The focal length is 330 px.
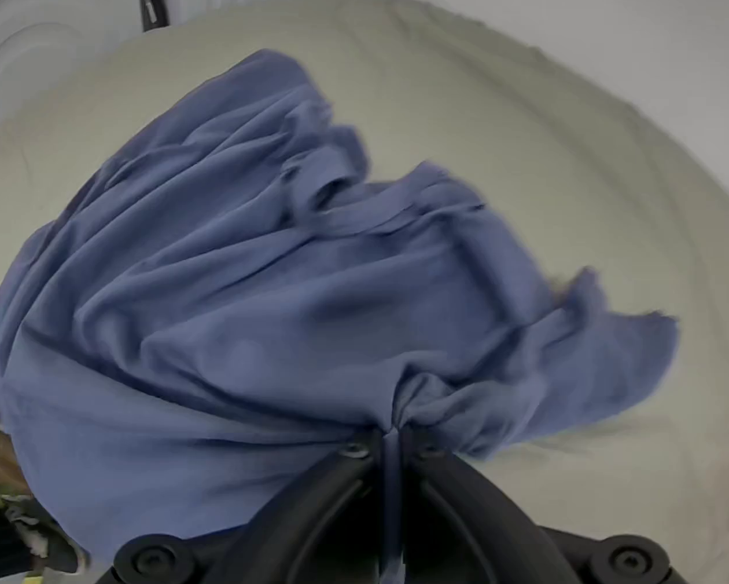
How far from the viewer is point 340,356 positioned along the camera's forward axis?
0.143 meters

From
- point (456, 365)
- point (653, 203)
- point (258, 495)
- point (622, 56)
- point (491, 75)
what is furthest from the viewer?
point (622, 56)

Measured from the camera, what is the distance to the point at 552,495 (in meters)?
0.138

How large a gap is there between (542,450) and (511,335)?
2.84 inches

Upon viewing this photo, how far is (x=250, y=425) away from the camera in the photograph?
12.8 cm

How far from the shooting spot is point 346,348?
14.6cm

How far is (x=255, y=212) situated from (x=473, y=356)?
0.135 m

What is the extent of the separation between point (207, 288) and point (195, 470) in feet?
0.284

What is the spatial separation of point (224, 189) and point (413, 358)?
0.481ft

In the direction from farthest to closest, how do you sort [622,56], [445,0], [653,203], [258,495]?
[445,0] → [622,56] → [653,203] → [258,495]

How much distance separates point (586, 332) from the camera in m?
0.149

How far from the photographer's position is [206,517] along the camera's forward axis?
11.0cm

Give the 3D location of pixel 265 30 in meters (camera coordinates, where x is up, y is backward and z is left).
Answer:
(0.412, -0.401, 0.167)

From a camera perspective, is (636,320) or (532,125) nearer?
(636,320)

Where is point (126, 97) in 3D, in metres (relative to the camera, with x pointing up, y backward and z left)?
(0.204, -0.255, 0.261)

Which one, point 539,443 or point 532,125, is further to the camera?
point 532,125

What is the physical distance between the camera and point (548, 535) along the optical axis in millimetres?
53

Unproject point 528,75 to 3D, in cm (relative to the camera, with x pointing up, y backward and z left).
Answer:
(46.5, -54.3, -34.1)

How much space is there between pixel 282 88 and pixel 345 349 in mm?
228

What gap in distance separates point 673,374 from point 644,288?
8.9cm

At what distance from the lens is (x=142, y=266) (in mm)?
153

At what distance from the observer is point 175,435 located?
4.75 inches

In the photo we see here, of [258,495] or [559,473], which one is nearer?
[258,495]
